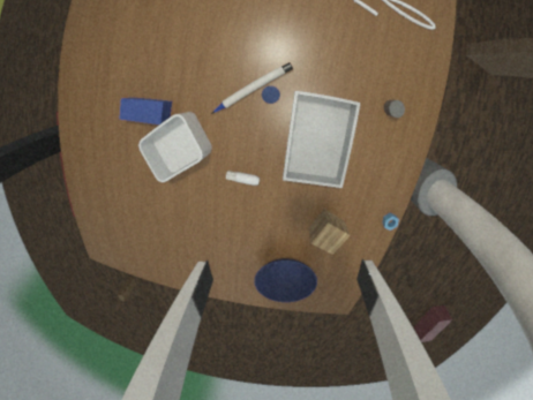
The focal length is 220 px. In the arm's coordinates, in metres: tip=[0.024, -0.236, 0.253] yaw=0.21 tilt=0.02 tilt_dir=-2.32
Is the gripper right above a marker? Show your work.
Marker: pixel (254, 85)
Going straight down, the gripper lands at: (287, 153)
Error right in the picture: about -0.044 m
Error up in the picture: about 0.090 m
Picture right, in the arm's axes = (cos(yaw), sin(yaw)) = (cos(0.21), sin(0.21)) = (0.978, 0.208)
Picture up, in the arm's axes = (-sin(yaw), cos(yaw)) = (-0.208, 0.978)
Move = error right * picture right + error up * picture up = -0.044 * (0.978, 0.208) + 0.090 * (-0.208, 0.978) = (-0.062, 0.079) m
Goal = tip + move = (0.024, -0.236) + (-0.062, 0.079) = (-0.038, -0.157) m
Distance to move = sqrt((-0.062)^2 + 0.079^2) = 0.100 m
Lined up (within 0.02 m)? 0.100 >= 0.02, so no
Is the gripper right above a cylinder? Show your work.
Cylinder: pixel (393, 108)
Going straight down, the gripper lands at: (287, 153)
Error right in the picture: about 0.148 m
Error up in the picture: about 0.068 m
Picture right, in the arm's axes = (cos(yaw), sin(yaw)) = (cos(0.21), sin(0.21)) = (0.978, 0.208)
Picture up, in the arm's axes = (-sin(yaw), cos(yaw)) = (-0.208, 0.978)
Move = error right * picture right + error up * picture up = 0.148 * (0.978, 0.208) + 0.068 * (-0.208, 0.978) = (0.131, 0.097) m
Goal = tip + move = (0.024, -0.236) + (0.131, 0.097) = (0.155, -0.139) m
Distance to move = sqrt(0.131^2 + 0.097^2) = 0.163 m
Lined up (within 0.02 m)? 0.163 >= 0.02, so no
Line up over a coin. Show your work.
Coin: pixel (270, 95)
Going straight down, the gripper lands at: (287, 153)
Error right in the picture: about -0.024 m
Error up in the picture: about 0.077 m
Picture right, in the arm's axes = (cos(yaw), sin(yaw)) = (cos(0.21), sin(0.21)) = (0.978, 0.208)
Picture up, in the arm's axes = (-sin(yaw), cos(yaw)) = (-0.208, 0.978)
Move = error right * picture right + error up * picture up = -0.024 * (0.978, 0.208) + 0.077 * (-0.208, 0.978) = (-0.039, 0.070) m
Goal = tip + move = (0.024, -0.236) + (-0.039, 0.070) = (-0.015, -0.166) m
Distance to move = sqrt((-0.039)^2 + 0.070^2) = 0.080 m
Lined up already (within 0.02 m)? 0.080 >= 0.02, so no
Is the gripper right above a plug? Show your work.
Plug: pixel (242, 178)
Going straight down, the gripper lands at: (287, 153)
Error right in the picture: about -0.067 m
Error up in the picture: about -0.042 m
Picture right, in the arm's axes = (cos(yaw), sin(yaw)) = (cos(0.21), sin(0.21)) = (0.978, 0.208)
Picture up, in the arm's axes = (-sin(yaw), cos(yaw)) = (-0.208, 0.978)
Move = error right * picture right + error up * picture up = -0.067 * (0.978, 0.208) + (-0.042) * (-0.208, 0.978) = (-0.057, -0.055) m
Goal = tip + move = (0.024, -0.236) + (-0.057, -0.055) = (-0.033, -0.291) m
Distance to move = sqrt((-0.057)^2 + (-0.055)^2) = 0.079 m
Lined up (within 0.02 m)? 0.079 >= 0.02, so no
